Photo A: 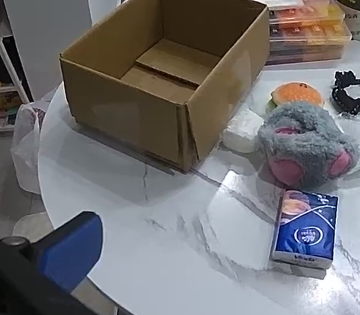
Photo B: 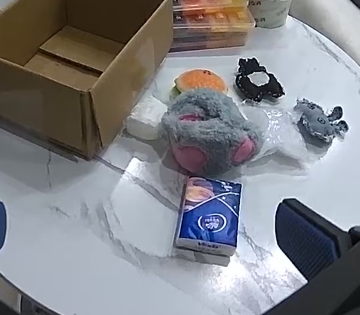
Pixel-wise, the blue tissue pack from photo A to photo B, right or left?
left
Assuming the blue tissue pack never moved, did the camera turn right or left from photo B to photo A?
left
